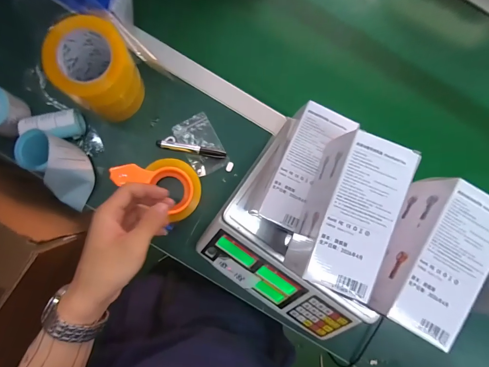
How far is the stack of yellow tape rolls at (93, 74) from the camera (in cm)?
47.5
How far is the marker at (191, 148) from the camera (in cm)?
53.8
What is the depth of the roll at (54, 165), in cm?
49.8
